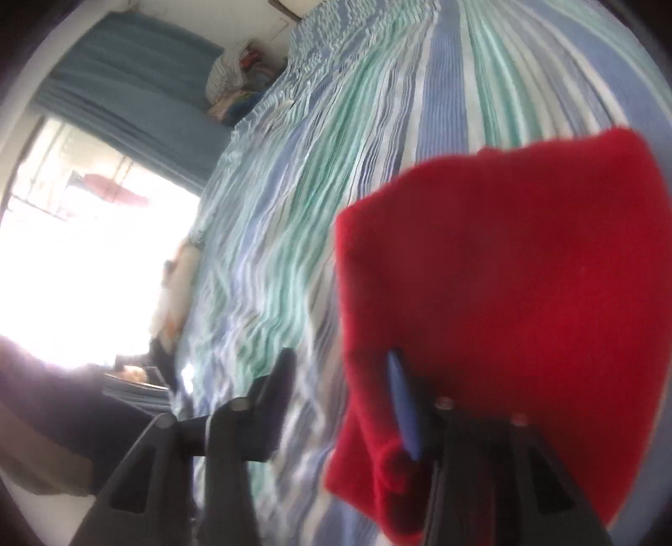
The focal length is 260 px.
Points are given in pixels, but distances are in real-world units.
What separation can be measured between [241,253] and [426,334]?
0.33 meters

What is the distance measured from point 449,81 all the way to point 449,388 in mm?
275

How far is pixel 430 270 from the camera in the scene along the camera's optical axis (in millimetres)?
121

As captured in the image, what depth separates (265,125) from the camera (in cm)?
65.6

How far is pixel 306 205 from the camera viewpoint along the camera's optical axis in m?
0.28

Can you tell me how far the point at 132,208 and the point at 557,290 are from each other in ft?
8.82

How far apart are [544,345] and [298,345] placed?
0.18 metres

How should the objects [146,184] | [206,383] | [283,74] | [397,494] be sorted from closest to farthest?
[397,494]
[206,383]
[283,74]
[146,184]

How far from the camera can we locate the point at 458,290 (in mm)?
116

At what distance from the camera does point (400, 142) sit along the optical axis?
0.678ft

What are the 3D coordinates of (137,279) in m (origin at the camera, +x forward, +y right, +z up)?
(1.930, -1.920, 0.076)

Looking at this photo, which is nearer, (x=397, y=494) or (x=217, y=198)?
(x=397, y=494)

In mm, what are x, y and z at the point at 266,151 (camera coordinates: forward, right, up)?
(497, -155, 297)

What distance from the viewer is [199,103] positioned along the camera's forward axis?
1.35 meters

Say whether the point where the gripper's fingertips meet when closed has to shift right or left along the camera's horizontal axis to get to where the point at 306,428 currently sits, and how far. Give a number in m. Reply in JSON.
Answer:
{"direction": "left", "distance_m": 0.026}

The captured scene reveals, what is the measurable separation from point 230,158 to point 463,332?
3.194 ft

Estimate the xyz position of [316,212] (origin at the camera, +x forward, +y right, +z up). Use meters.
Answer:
(0.263, -0.022, 0.079)

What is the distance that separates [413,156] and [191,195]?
183.5cm

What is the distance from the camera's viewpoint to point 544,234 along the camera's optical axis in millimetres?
95

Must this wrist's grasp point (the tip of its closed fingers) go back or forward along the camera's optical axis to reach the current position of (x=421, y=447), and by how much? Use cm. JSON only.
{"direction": "back", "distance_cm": 7.1}

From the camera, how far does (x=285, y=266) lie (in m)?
0.27

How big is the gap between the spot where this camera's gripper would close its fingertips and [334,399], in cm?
6.5

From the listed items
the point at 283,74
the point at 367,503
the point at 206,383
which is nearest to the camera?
the point at 367,503

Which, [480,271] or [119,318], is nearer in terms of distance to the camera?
[480,271]

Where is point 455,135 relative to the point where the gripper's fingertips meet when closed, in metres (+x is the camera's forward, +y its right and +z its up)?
(0.034, 0.091, 0.156)

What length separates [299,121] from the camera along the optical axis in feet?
1.41

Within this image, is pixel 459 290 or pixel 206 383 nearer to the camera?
pixel 459 290
